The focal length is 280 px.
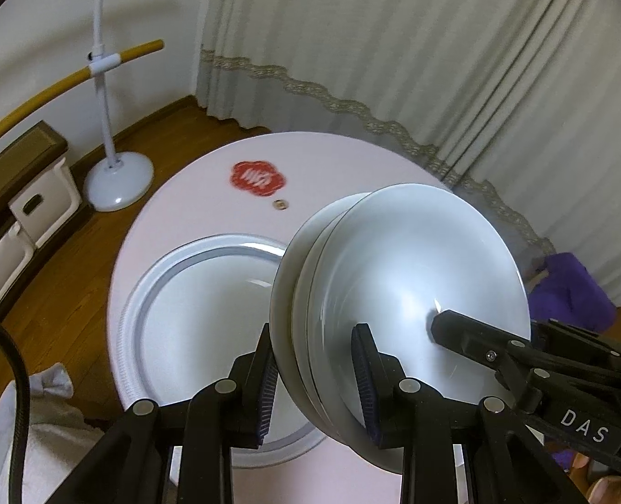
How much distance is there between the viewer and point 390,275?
152 millimetres

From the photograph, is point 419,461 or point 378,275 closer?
point 419,461

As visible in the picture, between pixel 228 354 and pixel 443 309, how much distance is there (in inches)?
8.45

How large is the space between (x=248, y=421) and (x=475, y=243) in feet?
0.482

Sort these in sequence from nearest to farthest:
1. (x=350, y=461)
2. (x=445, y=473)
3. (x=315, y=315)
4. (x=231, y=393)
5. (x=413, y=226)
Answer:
(x=445, y=473) < (x=231, y=393) < (x=315, y=315) < (x=413, y=226) < (x=350, y=461)

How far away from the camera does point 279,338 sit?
10.6 centimetres

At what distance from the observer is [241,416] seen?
69 millimetres

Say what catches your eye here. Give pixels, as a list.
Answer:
- large ridged-rim white plate (150, 288)

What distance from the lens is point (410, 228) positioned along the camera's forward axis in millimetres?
143

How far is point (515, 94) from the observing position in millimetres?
680

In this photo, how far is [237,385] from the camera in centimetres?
7.7

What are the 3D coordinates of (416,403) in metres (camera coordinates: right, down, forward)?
(0.028, 0.040, 0.067)

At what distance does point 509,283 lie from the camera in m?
0.147

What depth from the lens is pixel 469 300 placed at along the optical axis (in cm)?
15.7

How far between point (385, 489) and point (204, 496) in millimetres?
295

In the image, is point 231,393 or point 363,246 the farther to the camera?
point 363,246

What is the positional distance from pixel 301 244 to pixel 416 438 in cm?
9.3

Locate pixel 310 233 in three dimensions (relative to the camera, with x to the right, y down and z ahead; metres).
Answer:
(0.000, -0.008, 0.133)
